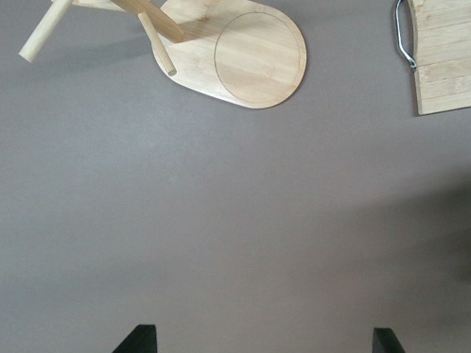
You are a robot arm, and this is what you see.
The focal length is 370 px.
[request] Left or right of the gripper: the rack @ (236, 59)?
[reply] Left.
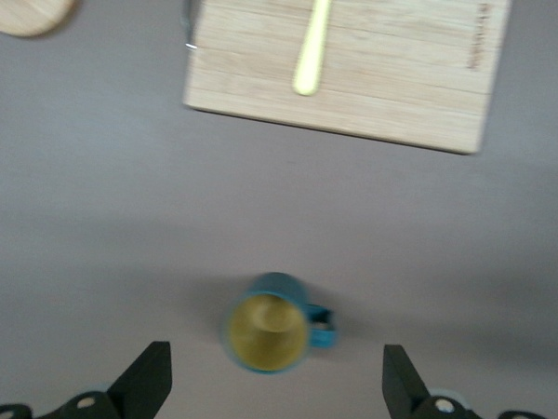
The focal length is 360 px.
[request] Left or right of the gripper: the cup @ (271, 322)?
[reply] Left.
